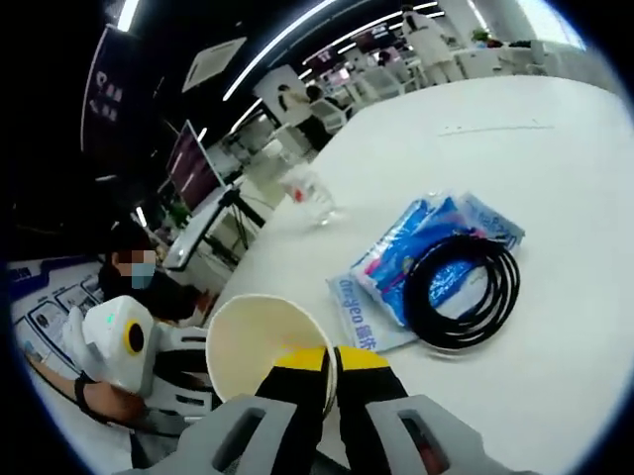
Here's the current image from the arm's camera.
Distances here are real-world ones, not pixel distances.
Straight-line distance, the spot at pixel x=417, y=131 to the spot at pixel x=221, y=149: 5336 mm.
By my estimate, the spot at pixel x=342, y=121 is 2395 mm from the camera.
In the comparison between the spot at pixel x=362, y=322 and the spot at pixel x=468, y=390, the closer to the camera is the spot at pixel x=468, y=390.
